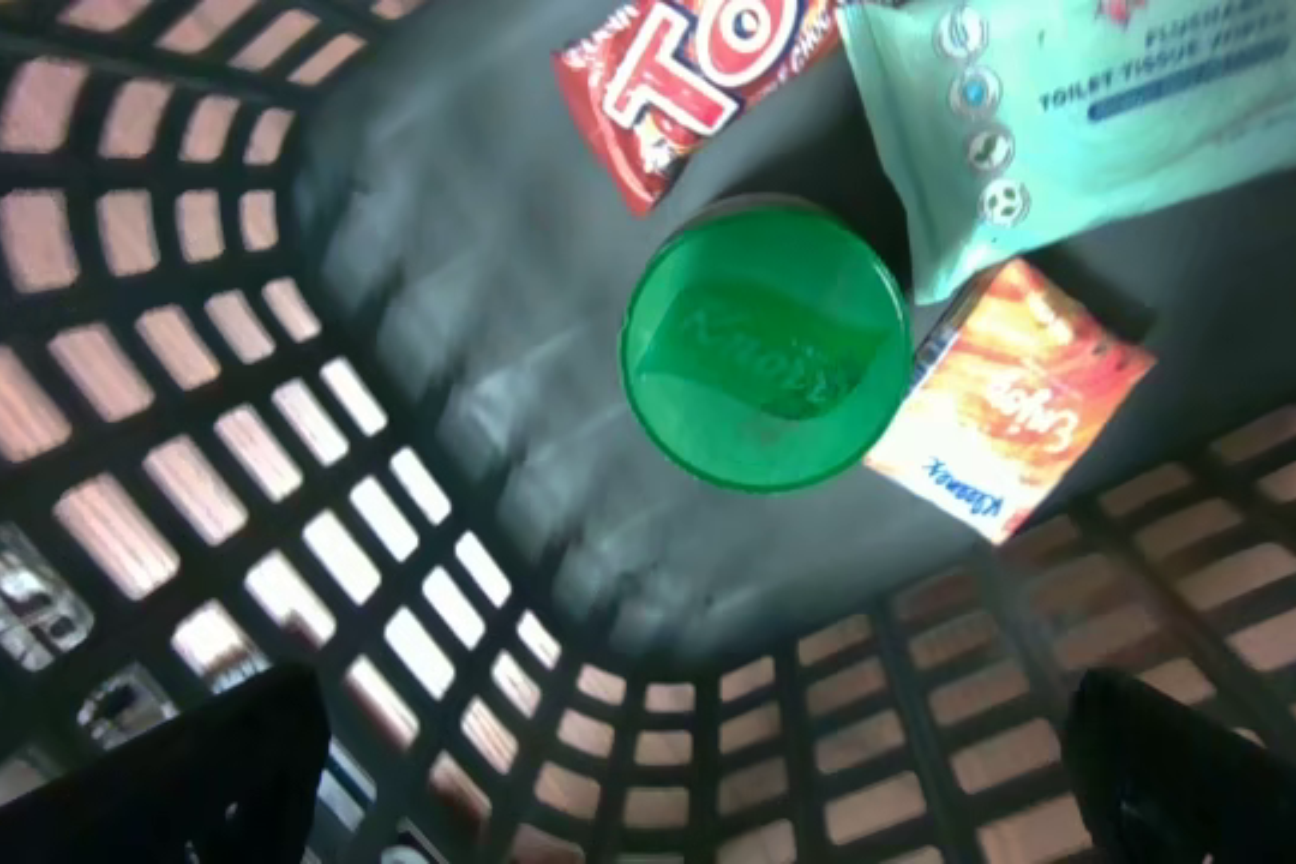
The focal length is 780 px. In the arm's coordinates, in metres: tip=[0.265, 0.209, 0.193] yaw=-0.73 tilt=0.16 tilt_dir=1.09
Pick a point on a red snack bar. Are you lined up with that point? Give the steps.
Red snack bar: at (680, 61)
Going straight down, the gripper lands at: (702, 465)
Gap right in the picture ≈ -0.010 m
Gap up in the picture ≈ 0.096 m
Picture right, in the arm's axes = (cos(yaw), sin(yaw)) = (cos(-0.73), sin(-0.73)) = (0.745, -0.667)
Picture up, in the arm's axes = (-sin(yaw), cos(yaw)) = (0.667, 0.745)
Move = gap right × picture right + gap up × picture up = -0.010 × (0.745, -0.667) + 0.096 × (0.667, 0.745) = (0.057, 0.078) m
Goal = tip + move = (0.265, 0.209) + (0.057, 0.078) = (0.322, 0.287) m
Length of the move = √(0.057² + 0.078²) = 0.097 m
Lined up (within 0.02 m)? 0.097 ≥ 0.02, so no
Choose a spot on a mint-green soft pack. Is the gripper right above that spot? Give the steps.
Mint-green soft pack: at (1071, 111)
Going straight down, the gripper lands at: (702, 465)
Gap right in the picture ≈ 0.097 m
Gap up in the picture ≈ 0.084 m
Picture right, in the arm's axes = (cos(yaw), sin(yaw)) = (cos(-0.73), sin(-0.73)) = (0.745, -0.667)
Picture up, in the arm's axes = (-sin(yaw), cos(yaw)) = (0.667, 0.745)
Move = gap right × picture right + gap up × picture up = 0.097 × (0.745, -0.667) + 0.084 × (0.667, 0.745) = (0.128, -0.002) m
Goal = tip + move = (0.265, 0.209) + (0.128, -0.002) = (0.393, 0.207) m
Length of the move = √(0.128² + (-0.002)²) = 0.128 m
Lined up (within 0.02 m)? 0.128 ≥ 0.02, so no
